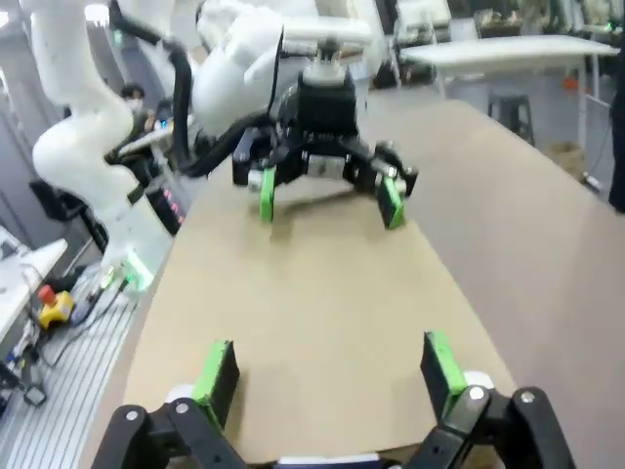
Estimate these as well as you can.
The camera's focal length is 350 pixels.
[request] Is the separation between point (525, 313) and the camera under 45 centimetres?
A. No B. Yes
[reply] B
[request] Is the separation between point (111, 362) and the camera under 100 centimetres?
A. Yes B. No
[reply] A
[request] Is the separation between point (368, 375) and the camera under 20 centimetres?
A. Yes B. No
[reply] A
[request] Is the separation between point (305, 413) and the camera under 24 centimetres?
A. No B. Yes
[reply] B
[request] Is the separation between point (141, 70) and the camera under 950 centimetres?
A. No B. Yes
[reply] B
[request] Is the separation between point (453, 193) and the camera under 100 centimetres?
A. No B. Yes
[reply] B
